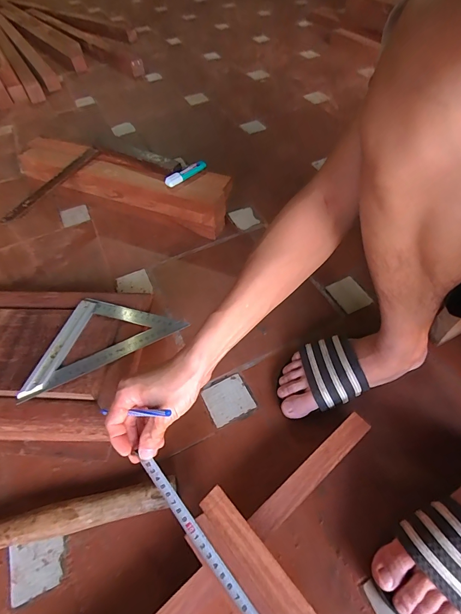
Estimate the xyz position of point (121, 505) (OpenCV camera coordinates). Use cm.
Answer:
(-14.1, 25.6, 42.9)

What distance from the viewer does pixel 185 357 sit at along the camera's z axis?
36.7 centimetres

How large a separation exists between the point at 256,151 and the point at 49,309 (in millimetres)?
766

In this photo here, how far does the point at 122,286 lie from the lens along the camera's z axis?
2.209 ft

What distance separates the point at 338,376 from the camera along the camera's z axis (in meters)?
0.467

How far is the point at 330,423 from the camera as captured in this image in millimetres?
489

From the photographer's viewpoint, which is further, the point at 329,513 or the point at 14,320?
the point at 14,320

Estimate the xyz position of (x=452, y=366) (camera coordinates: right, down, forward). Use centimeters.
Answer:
(36.7, 9.8, 53.5)

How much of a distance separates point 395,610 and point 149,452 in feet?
1.040

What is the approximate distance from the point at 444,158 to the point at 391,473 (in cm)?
44.0

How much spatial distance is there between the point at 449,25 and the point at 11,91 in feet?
4.782

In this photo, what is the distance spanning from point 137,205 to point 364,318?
1.810 ft

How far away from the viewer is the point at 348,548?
41.2cm

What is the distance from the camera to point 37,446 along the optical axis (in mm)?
494

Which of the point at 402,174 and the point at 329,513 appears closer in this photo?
the point at 402,174

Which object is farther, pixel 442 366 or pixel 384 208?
pixel 442 366

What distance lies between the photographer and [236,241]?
73.7 cm

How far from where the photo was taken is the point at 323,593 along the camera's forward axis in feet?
1.259

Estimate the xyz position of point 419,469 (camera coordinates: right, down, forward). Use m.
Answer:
(0.268, 0.229, 0.465)

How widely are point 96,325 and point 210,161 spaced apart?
0.660 metres

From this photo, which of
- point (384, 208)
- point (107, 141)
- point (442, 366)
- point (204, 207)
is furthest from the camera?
point (107, 141)

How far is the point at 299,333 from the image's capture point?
584 millimetres

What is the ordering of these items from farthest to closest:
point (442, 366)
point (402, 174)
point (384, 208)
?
point (442, 366) > point (384, 208) > point (402, 174)
